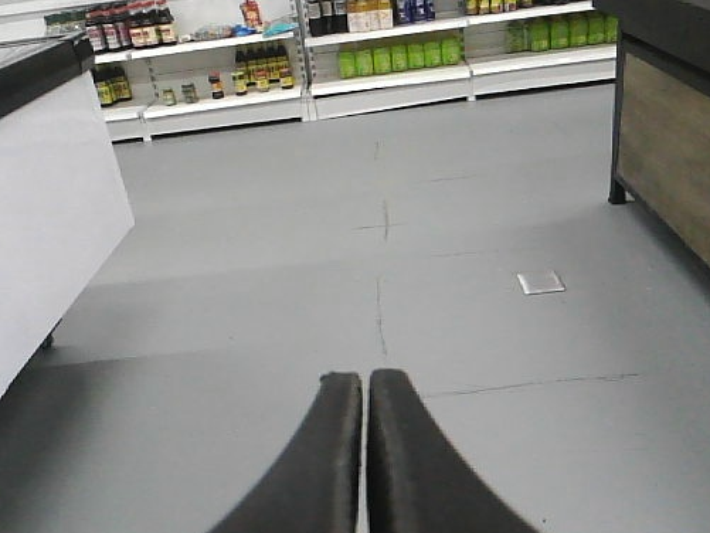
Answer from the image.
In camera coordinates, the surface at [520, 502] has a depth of 1.3 m.
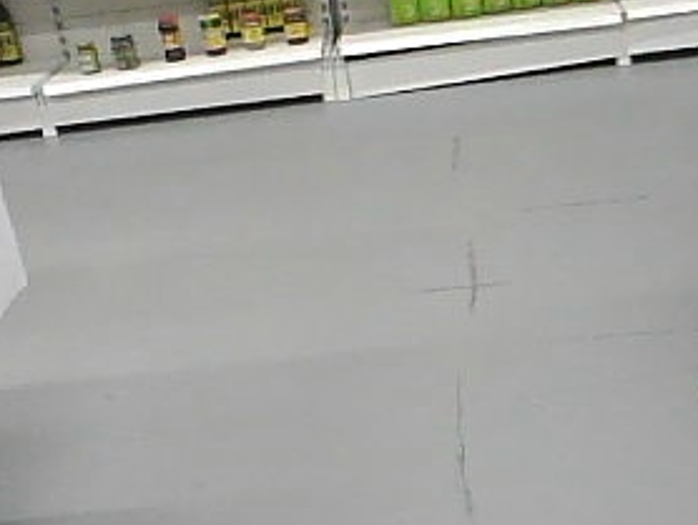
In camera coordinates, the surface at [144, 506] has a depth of 1.9 m.
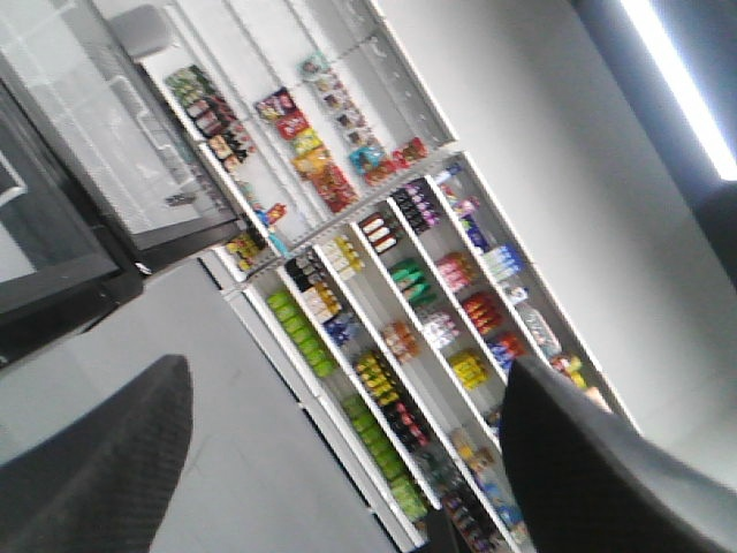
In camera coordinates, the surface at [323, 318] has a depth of 4.0 m.
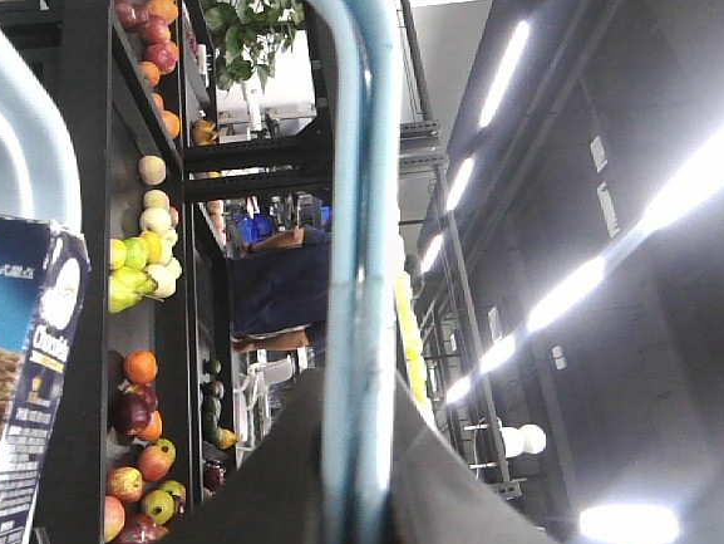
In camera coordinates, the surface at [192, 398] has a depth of 1.7 m.
